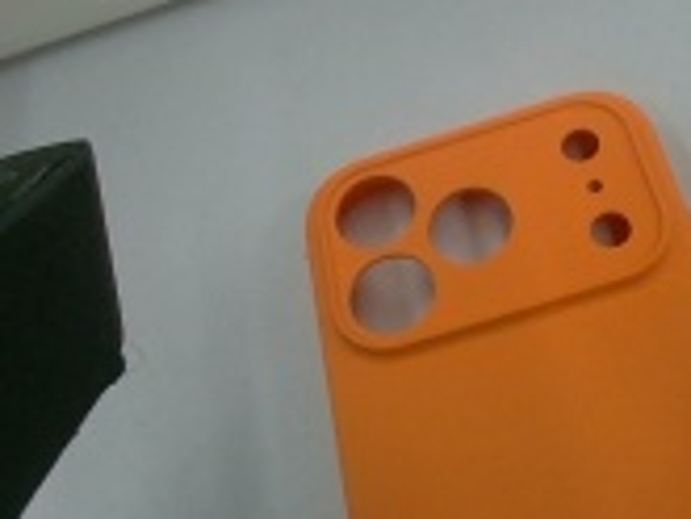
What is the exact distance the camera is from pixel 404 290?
0.589 feet

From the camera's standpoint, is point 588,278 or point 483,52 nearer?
point 588,278

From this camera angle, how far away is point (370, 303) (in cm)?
18.0

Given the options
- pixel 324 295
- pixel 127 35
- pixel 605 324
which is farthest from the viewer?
pixel 127 35

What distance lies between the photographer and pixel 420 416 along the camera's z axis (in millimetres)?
166

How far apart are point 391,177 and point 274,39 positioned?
0.219ft

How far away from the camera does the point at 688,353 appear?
15.5cm

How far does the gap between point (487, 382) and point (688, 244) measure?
0.045 m

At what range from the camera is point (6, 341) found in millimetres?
77

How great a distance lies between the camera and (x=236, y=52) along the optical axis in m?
0.237

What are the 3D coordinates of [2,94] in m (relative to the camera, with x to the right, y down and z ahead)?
(-0.090, -0.045, 0.256)

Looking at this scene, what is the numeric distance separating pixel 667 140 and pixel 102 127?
0.460ft

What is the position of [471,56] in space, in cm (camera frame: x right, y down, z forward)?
(3.0, -4.9, 21.4)

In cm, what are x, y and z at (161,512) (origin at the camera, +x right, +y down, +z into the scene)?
(-3.5, 4.9, 18.8)

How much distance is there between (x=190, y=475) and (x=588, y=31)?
0.130 metres

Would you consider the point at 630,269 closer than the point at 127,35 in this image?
Yes

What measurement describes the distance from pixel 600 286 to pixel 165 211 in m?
0.107

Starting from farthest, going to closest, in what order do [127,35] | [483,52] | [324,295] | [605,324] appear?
[127,35] > [483,52] > [324,295] > [605,324]

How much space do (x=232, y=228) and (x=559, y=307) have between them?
82 millimetres

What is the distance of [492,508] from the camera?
0.508 feet

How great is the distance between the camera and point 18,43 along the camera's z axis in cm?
24.9

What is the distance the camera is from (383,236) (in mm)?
188
